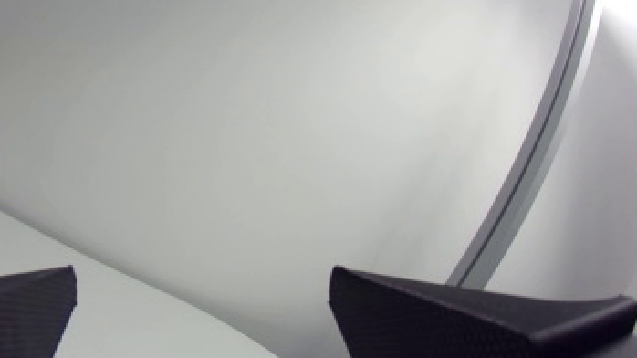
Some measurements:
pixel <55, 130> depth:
65.1 cm
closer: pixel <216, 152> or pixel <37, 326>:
Pixel <37, 326>
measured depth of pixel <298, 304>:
89.6 cm
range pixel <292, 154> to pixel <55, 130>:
45.7 cm
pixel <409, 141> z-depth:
87.2 cm
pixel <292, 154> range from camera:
80.2 cm
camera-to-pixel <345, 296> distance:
9.9 cm
